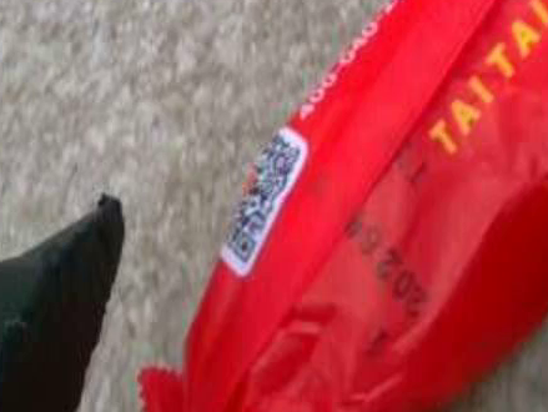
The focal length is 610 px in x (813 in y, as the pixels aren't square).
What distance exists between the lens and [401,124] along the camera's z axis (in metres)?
0.094

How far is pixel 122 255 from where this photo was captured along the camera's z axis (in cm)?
14.2

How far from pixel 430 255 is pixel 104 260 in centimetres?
6.5

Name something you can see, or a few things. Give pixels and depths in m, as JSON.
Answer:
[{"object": "red wrapper", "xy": [476, 107], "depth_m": 0.094}]

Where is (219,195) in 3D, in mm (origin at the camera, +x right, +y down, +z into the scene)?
(-12, -2, 141)

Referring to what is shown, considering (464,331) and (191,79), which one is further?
(191,79)

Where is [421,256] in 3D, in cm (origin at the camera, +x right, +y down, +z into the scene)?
(2.3, 0.6, 9.1)

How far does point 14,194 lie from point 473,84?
11.7 cm

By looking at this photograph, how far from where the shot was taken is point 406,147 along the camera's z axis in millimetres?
93

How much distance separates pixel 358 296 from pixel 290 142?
0.025m

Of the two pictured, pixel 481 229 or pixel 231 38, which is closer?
pixel 481 229

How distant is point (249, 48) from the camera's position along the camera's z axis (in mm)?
156

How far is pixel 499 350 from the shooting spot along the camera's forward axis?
0.100 meters

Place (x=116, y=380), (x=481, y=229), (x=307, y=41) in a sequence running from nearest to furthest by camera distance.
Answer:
(x=481, y=229), (x=116, y=380), (x=307, y=41)

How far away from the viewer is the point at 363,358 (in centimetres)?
9.0

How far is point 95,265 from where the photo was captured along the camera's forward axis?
0.385 feet

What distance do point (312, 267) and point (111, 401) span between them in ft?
0.191

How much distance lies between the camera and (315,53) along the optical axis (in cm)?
15.0
